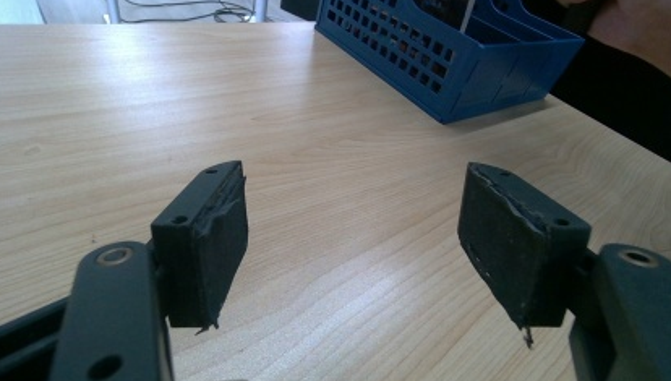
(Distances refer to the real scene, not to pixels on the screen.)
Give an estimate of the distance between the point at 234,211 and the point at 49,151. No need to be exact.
0.22 m
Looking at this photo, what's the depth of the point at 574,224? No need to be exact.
0.07 m
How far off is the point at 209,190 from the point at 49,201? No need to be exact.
0.18 m
